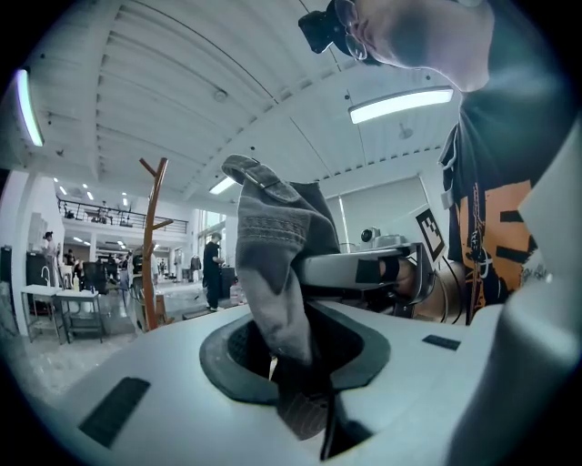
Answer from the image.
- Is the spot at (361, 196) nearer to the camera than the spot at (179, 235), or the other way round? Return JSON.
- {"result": "spot at (361, 196)"}
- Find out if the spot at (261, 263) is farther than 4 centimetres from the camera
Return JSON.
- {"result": true}
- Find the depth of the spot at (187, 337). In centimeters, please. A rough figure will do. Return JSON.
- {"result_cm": 5}
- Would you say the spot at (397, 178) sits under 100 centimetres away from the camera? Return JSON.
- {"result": false}
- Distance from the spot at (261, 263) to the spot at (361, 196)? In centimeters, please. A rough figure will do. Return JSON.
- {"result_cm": 320}
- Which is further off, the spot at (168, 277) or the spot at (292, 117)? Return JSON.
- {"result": "spot at (168, 277)"}
